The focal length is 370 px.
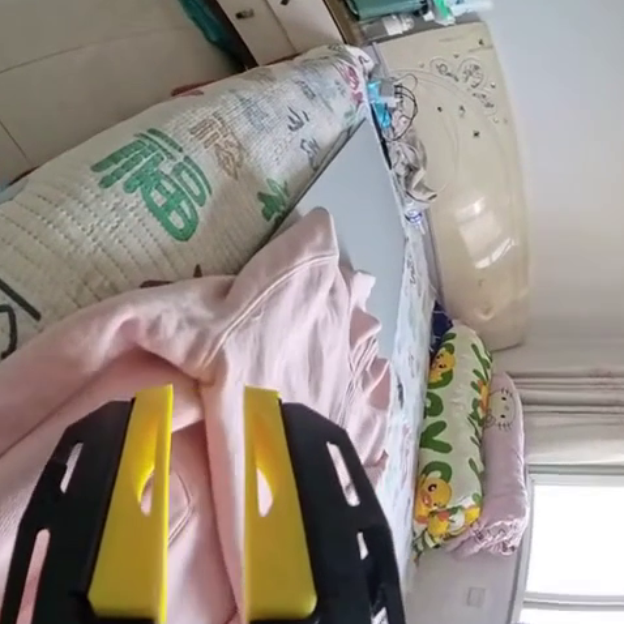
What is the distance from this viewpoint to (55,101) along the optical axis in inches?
27.12

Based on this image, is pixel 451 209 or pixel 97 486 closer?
pixel 97 486

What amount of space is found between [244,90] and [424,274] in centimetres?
162.7

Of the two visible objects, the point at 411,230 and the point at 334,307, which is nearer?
the point at 334,307

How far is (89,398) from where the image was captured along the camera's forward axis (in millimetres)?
162

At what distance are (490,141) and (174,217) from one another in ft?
7.294

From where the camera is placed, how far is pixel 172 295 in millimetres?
224

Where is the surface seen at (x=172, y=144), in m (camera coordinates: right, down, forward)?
(-0.124, -0.169, 0.327)

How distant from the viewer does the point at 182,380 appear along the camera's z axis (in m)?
0.225

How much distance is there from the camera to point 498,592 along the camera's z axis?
4.960 ft

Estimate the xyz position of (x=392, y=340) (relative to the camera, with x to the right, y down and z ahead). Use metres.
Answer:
(0.219, 0.070, 1.006)

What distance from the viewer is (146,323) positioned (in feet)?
0.644

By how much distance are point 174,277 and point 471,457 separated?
166.5cm

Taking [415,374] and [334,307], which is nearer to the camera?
[334,307]

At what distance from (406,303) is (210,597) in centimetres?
127.7

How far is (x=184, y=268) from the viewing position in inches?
11.56

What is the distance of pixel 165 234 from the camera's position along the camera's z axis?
0.279 metres

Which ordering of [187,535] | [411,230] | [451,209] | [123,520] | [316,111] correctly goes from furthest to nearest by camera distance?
[451,209] → [411,230] → [316,111] → [187,535] → [123,520]

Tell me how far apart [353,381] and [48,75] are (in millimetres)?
1005

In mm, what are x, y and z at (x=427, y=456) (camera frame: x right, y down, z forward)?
(534, 600, 1529)

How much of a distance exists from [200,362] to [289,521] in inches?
6.95

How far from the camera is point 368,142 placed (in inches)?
45.48

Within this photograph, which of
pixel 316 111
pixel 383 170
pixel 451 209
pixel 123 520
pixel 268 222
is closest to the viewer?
pixel 123 520
